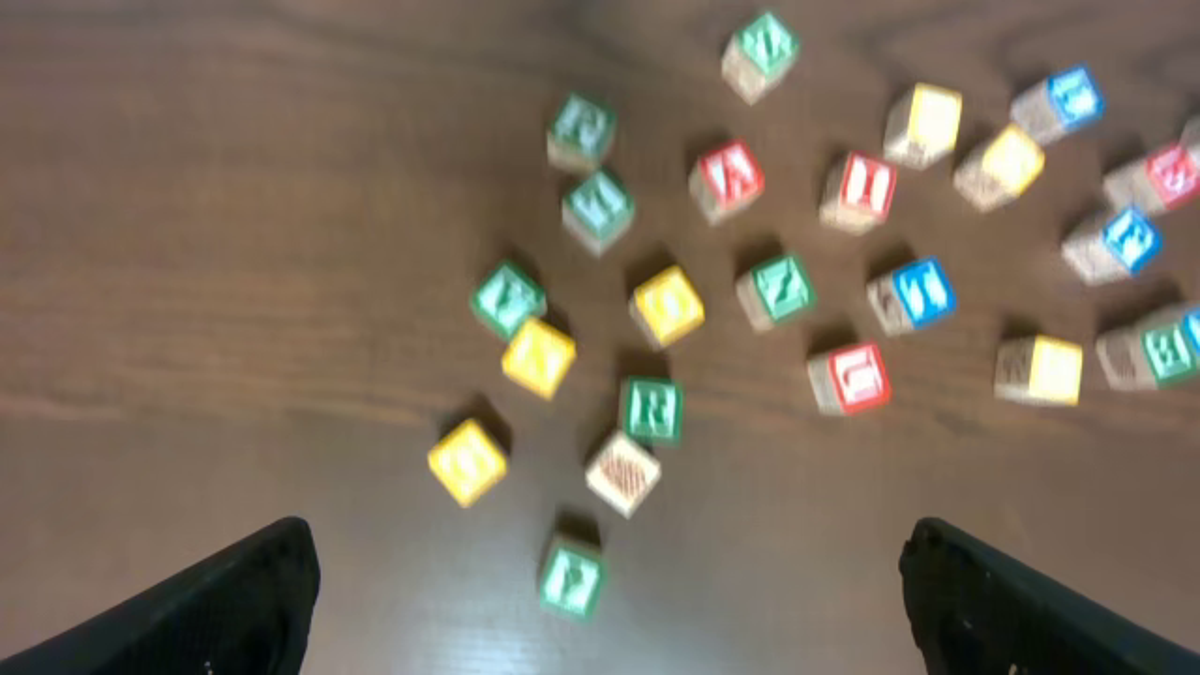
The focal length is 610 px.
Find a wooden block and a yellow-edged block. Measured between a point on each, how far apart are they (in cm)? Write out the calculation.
Wooden block: pixel (469, 462), depth: about 31.4 cm
Yellow-edged block: pixel (539, 357), depth: about 32.2 cm
Offset in the image plane: about 6.4 cm
Depth offset = 32.2 - 31.4 = 0.8 cm
Total distance = sqrt(offset in the image plane^2 + depth offset^2) = sqrt(6.4^2 + 0.8^2) = 6.4 cm
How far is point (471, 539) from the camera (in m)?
0.338
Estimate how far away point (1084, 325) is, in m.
0.383
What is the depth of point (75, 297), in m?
0.336
